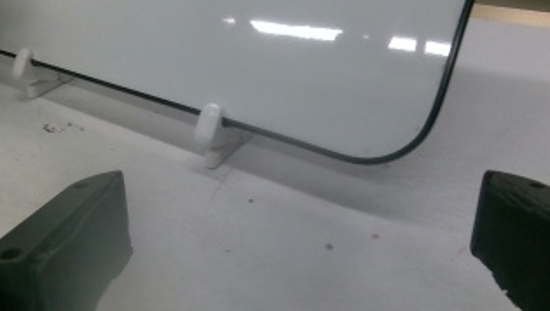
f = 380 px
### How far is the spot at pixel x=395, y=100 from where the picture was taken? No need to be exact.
17 cm.

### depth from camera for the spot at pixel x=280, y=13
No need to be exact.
19 cm.

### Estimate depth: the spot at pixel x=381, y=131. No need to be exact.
17 cm.

